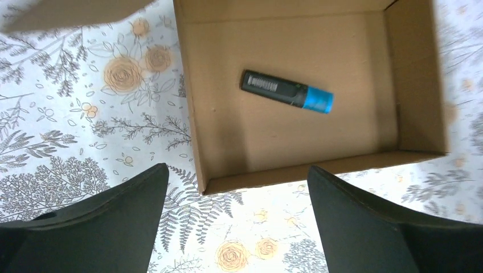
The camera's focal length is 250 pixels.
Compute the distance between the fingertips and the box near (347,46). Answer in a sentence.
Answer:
The gap from the gripper tips to the box near (347,46) is around 0.240m.
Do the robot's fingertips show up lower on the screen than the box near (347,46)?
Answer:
Yes.
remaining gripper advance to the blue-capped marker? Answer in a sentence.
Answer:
The along-axis distance from the fingertips to the blue-capped marker works out to 0.133m.
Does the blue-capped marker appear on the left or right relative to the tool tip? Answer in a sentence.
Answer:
In the photo, the blue-capped marker is found to the right of the gripper.
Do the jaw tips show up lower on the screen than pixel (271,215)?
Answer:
No.
